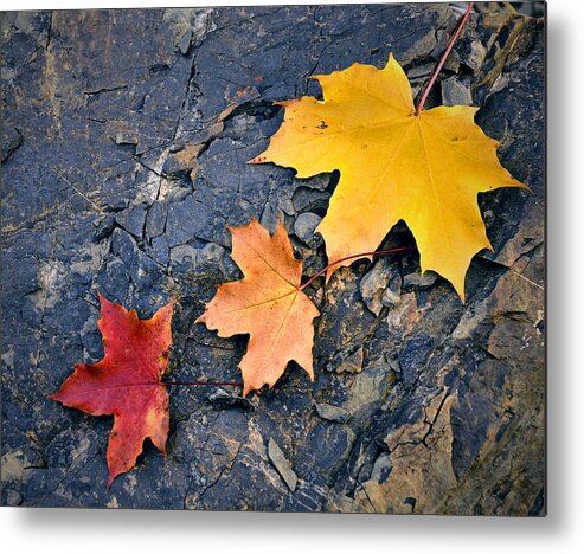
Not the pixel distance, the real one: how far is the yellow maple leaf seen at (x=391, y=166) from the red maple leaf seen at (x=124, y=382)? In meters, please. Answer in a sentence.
Measured point to point, the yellow maple leaf seen at (x=391, y=166) and the red maple leaf seen at (x=124, y=382) are 0.172 meters apart.

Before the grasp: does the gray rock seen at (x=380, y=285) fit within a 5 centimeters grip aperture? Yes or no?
Yes.

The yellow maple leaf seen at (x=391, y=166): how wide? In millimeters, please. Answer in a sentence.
Edge to edge, the yellow maple leaf seen at (x=391, y=166) spans 120 millimeters.

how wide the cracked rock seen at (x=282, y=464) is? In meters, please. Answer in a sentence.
Measured across, the cracked rock seen at (x=282, y=464) comes to 0.007 meters.

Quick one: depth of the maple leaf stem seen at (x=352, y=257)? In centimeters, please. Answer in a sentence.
In this image, the depth of the maple leaf stem seen at (x=352, y=257) is roughly 50.7 centimeters.

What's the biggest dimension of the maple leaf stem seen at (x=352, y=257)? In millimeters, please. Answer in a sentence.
Measured end to end, the maple leaf stem seen at (x=352, y=257) is approximately 61 millimeters.

